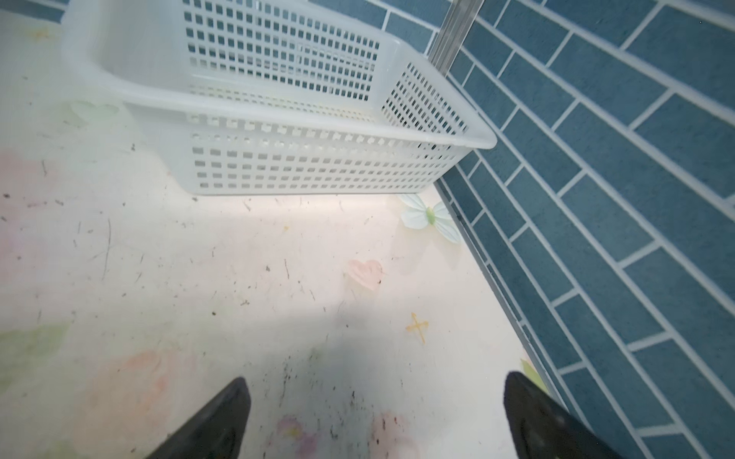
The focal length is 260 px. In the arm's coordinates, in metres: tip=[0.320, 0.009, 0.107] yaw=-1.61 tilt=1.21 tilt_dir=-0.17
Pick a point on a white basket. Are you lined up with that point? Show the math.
White basket: at (246, 69)
Where the gripper would land if it went straight down: (318, 430)
Error right in the picture ≈ -0.154 m
Error up in the picture ≈ 0.365 m
Picture right, in the arm's axes = (cos(yaw), sin(yaw)) = (cos(-1.61), sin(-1.61)) = (-0.039, -0.999)
Picture up, in the arm's axes = (-sin(yaw), cos(yaw)) = (0.999, -0.039)
Move = error right * picture right + error up * picture up = -0.154 * (-0.039, -0.999) + 0.365 * (0.999, -0.039) = (0.371, 0.140) m
New position = tip + move = (0.320, 0.009) + (0.371, 0.140) = (0.691, 0.149) m
Length of the move = sqrt(0.371^2 + 0.140^2) = 0.397 m
Lined up (within 0.02 m)? 0.397 >= 0.02, so no
